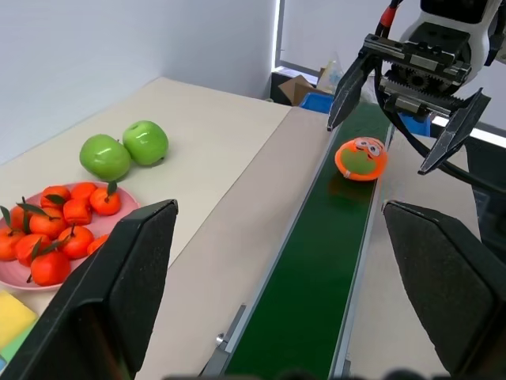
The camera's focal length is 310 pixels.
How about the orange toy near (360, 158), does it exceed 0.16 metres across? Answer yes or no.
no
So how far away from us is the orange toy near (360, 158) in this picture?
0.403 metres
